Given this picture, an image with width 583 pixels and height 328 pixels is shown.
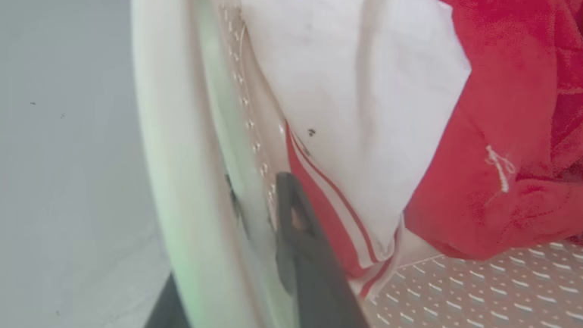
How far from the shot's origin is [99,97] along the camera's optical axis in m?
0.23

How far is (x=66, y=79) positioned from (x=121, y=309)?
0.15 m

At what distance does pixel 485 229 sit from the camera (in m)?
0.21

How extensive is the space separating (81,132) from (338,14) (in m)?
0.17

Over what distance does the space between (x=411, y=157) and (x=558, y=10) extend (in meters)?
0.10

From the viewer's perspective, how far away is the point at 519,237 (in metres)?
0.22

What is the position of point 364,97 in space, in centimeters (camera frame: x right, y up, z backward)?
(3.8, 3.4, -19.4)

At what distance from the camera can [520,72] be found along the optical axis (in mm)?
192

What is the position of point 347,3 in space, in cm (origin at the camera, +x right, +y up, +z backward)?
(2.9, 8.2, -19.2)

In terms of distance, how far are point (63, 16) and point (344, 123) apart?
0.606 ft

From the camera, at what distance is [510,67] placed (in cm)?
19.1

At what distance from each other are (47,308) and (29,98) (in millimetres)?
131

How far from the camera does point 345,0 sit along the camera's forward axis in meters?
0.19

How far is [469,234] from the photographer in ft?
0.70

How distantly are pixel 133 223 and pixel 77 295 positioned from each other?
5.6 centimetres

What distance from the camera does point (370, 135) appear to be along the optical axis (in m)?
0.20

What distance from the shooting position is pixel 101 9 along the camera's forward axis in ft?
0.73

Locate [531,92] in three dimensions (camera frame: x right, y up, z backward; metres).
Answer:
(0.121, 0.036, -0.193)
